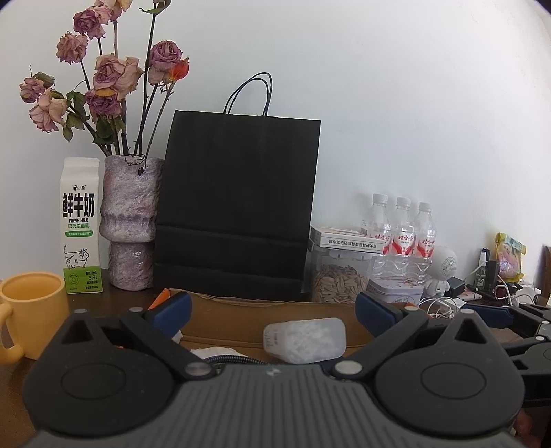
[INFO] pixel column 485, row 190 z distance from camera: 55.6 centimeters.
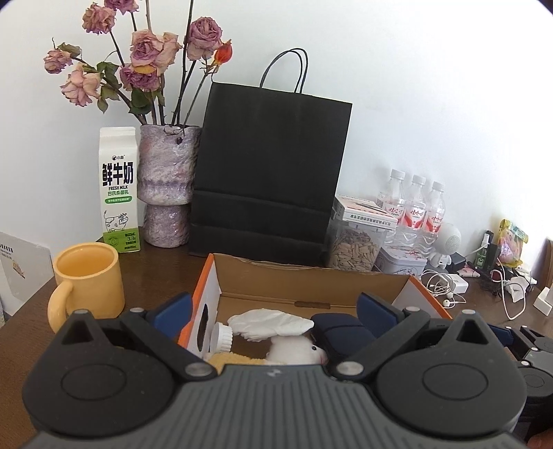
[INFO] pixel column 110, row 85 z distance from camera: 36.0 centimeters.
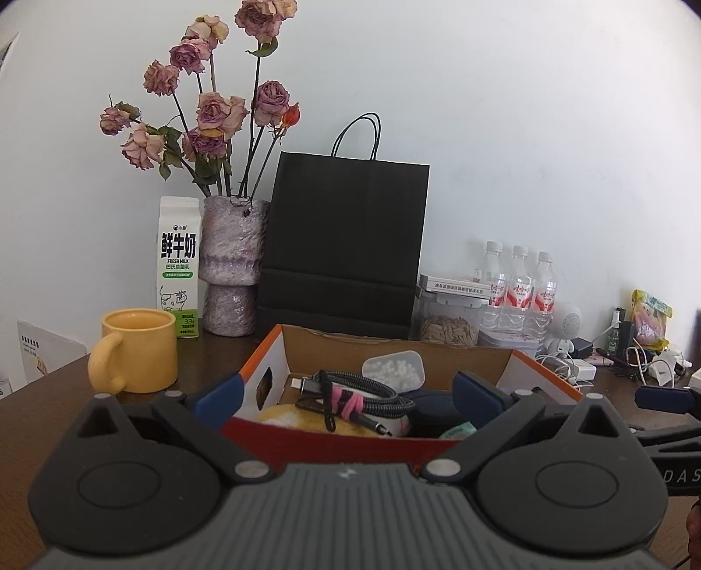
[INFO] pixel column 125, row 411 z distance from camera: 7.7 centimeters.
